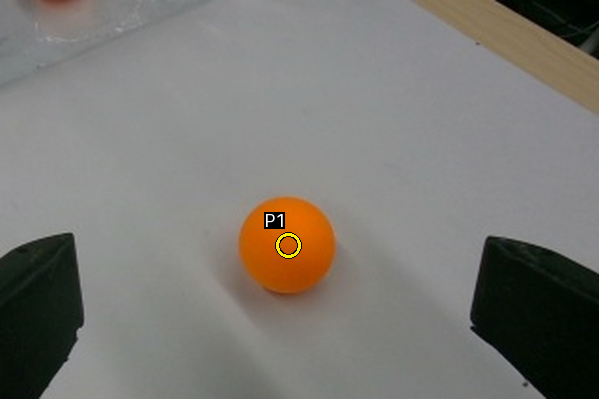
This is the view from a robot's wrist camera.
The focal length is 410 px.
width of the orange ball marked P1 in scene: 38 millimetres
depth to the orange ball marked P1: 154 millimetres
